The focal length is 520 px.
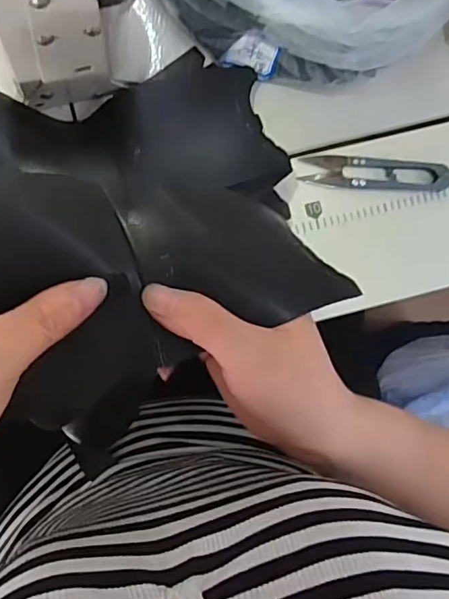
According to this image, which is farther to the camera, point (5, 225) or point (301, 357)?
point (301, 357)

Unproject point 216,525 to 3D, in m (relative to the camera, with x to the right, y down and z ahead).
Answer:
(-0.004, 0.096, 0.221)

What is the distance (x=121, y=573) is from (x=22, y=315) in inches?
4.32

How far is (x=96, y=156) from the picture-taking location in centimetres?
28.6

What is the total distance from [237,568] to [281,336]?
9.9cm

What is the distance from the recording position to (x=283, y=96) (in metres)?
0.36

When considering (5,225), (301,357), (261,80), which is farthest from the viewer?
(261,80)

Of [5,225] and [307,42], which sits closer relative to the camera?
[5,225]

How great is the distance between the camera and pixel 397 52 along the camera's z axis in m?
0.34

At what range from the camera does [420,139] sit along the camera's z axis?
0.40 m

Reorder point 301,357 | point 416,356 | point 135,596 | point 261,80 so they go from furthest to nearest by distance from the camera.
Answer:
point 416,356
point 261,80
point 301,357
point 135,596

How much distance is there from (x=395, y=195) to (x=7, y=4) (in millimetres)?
280

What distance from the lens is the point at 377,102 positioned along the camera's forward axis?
38.4 cm

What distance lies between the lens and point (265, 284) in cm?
26.0

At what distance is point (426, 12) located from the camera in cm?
32.1

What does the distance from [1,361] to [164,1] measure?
0.25 meters

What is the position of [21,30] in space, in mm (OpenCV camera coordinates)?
(-87, -115, 215)

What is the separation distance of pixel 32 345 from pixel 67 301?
0.02 meters

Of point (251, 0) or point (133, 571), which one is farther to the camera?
point (251, 0)

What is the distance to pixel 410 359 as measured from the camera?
2.070ft

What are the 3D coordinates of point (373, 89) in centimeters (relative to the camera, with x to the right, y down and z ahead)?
(10.3, -14.7, 38.0)

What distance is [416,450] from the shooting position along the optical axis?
28.8 centimetres

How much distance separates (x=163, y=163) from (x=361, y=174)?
0.489 ft
